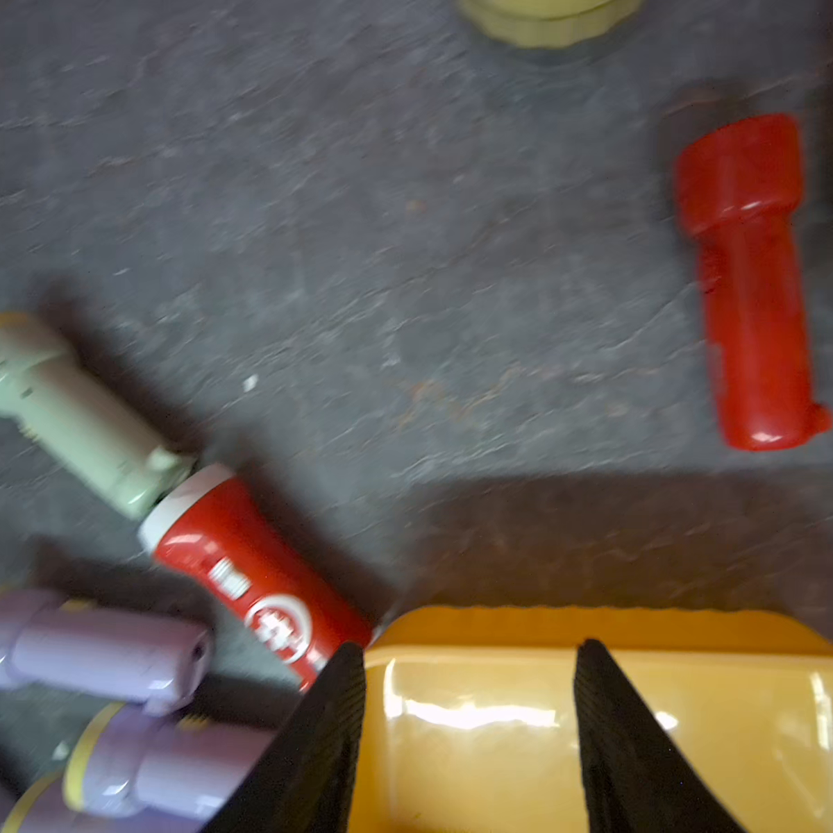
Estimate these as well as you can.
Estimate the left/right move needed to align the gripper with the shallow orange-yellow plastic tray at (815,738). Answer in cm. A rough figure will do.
right 16

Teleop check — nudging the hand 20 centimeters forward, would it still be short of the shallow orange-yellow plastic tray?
no

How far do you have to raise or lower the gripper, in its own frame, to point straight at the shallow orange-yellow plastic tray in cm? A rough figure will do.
down 13

